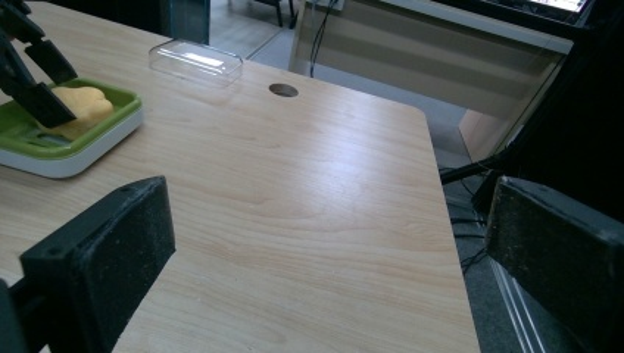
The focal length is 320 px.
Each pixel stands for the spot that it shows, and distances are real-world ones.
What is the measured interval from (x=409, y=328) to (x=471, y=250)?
3.813 feet

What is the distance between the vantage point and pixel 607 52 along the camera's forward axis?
2.912ft

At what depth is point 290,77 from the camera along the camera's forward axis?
1.919 ft

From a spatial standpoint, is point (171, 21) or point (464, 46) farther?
point (171, 21)

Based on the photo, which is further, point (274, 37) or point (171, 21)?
point (274, 37)

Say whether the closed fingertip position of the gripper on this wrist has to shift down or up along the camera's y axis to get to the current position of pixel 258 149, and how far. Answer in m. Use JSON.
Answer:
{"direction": "up", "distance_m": 0.039}

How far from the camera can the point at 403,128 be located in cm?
51.6

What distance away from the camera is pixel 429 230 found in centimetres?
33.7

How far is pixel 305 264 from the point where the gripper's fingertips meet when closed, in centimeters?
17.4

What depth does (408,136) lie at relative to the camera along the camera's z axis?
1.631 feet

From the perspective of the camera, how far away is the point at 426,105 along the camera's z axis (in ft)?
7.038

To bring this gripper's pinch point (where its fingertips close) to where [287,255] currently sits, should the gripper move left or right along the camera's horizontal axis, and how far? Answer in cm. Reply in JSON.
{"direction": "left", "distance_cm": 2.9}

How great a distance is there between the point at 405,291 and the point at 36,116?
35.6 centimetres

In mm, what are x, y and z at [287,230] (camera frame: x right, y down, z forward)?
(-22, 50, 296)

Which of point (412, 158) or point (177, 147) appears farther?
point (412, 158)

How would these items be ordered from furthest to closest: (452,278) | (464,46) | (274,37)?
(274,37)
(464,46)
(452,278)

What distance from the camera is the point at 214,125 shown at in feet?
1.340

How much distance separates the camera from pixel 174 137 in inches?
14.57

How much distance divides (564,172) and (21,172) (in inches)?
51.92

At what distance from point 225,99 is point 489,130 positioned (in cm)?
150.8

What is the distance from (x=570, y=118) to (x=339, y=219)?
1.054 metres

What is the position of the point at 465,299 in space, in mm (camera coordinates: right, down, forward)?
(135, 108, 277)

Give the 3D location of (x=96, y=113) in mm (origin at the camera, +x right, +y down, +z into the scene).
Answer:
(-215, -62, 318)

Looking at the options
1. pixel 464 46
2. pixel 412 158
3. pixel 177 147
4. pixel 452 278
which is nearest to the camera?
pixel 452 278

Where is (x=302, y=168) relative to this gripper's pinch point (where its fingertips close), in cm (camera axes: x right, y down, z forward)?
(-1.9, -1.6, 26.3)

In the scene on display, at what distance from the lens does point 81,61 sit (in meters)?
0.466
